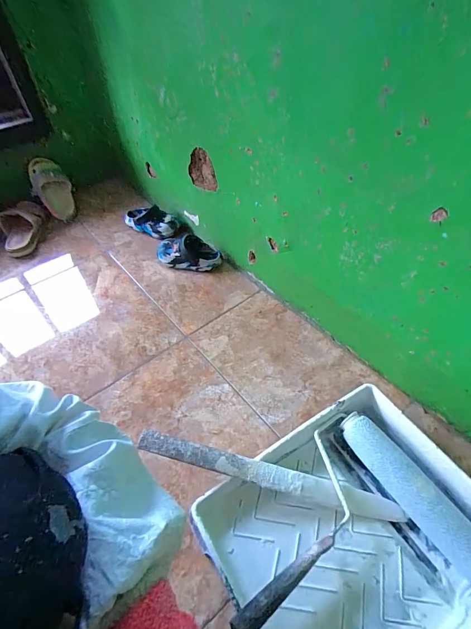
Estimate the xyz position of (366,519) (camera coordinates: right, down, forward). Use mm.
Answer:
(185, 291, 467)

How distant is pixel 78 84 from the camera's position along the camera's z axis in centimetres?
87.8

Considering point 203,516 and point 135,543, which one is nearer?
point 135,543

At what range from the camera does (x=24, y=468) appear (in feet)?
0.886

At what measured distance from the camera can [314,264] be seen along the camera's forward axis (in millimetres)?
645

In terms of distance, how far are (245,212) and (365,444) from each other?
0.516 metres

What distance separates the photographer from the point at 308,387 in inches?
25.08

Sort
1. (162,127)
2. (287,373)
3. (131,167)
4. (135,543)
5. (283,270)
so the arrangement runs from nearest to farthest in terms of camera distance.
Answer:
1. (135,543)
2. (287,373)
3. (283,270)
4. (162,127)
5. (131,167)

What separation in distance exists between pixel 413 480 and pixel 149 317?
58.6 cm

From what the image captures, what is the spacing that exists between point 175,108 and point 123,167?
0.363 metres

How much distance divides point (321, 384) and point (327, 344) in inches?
3.90

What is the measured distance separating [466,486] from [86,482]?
1.629ft

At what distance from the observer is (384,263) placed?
0.513 m

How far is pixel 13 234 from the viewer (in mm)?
931

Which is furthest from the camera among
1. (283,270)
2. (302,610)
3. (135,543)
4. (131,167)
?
(131,167)

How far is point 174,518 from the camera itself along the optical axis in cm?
29.9

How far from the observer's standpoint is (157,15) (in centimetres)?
66.1

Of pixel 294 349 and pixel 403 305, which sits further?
pixel 294 349

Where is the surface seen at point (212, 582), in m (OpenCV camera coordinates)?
(-0.031, 0.365, 0.450)

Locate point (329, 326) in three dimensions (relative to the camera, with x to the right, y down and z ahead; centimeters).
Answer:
(20.4, 2.6, 71.4)

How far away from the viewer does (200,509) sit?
45.8 cm

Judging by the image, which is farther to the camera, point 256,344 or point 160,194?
point 160,194

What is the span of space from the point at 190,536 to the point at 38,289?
136.5cm
